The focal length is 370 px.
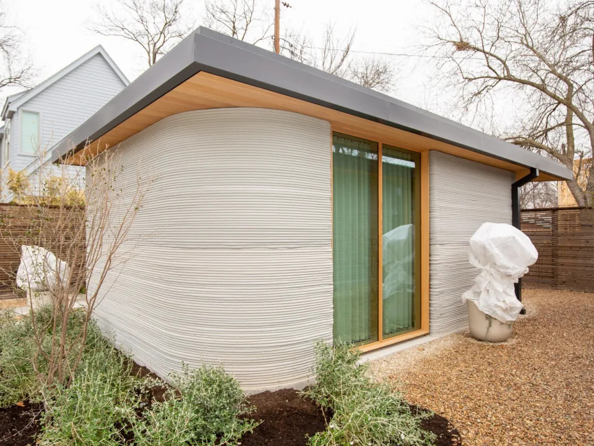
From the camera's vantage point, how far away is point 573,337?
4637mm

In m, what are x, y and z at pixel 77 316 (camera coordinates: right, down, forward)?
(-2.57, 1.10, 4.32)

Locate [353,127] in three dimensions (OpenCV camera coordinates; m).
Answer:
(0.56, -0.94, 3.66)

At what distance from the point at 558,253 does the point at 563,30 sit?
553cm

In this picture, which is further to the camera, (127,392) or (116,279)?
(116,279)

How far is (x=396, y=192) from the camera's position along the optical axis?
439 centimetres

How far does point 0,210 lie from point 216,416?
11.3 ft

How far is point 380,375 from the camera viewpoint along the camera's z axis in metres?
3.37

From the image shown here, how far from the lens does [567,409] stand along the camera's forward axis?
2811 millimetres

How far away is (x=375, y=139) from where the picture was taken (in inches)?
160

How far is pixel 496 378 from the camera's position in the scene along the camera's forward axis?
11.0ft

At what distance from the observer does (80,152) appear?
464 centimetres

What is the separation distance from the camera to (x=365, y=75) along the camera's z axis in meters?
15.5

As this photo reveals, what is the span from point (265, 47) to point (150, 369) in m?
12.3

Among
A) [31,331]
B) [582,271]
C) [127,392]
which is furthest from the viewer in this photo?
[582,271]

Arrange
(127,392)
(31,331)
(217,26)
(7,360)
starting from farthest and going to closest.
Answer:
(217,26)
(31,331)
(7,360)
(127,392)

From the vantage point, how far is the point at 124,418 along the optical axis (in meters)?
2.51

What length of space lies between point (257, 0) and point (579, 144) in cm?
1167

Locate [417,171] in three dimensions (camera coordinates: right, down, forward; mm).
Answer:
(1514, -639, 4621)

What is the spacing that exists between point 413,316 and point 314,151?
2571 mm

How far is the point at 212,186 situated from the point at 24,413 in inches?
83.7

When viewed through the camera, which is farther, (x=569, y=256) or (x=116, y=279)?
(x=569, y=256)
